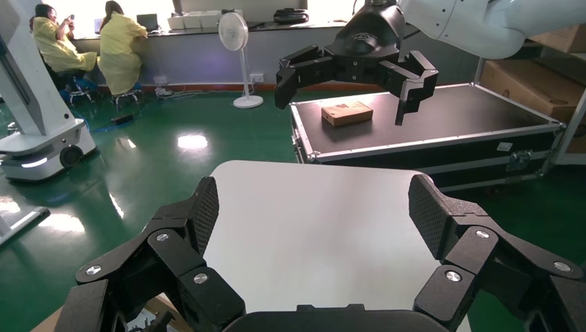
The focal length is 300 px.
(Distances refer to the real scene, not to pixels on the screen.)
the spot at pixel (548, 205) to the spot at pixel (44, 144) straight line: 3.02 m
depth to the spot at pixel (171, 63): 3.24 m
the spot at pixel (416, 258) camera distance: 0.55 m
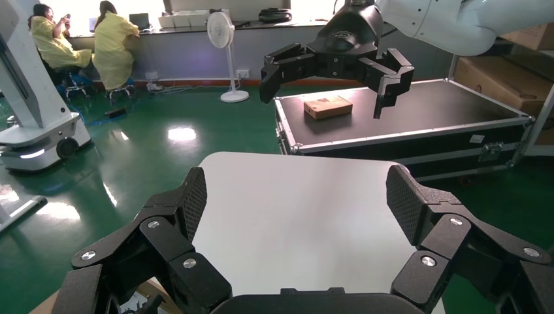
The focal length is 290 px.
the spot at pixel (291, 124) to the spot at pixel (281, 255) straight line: 1.05 m
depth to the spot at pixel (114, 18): 2.77 m
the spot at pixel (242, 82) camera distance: 3.33 m
